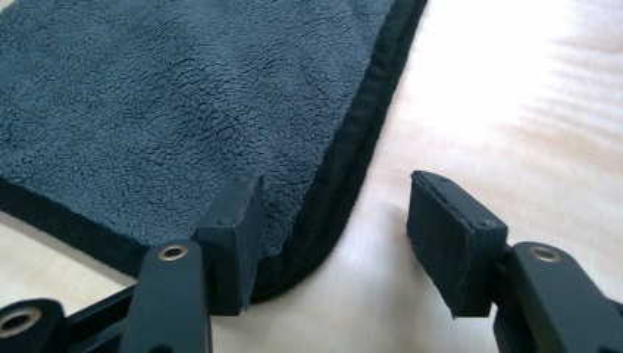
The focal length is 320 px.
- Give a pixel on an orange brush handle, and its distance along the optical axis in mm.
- I'd need a view that shows the orange brush handle, and this one doesn't.
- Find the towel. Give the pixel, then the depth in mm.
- (162, 103), 128mm
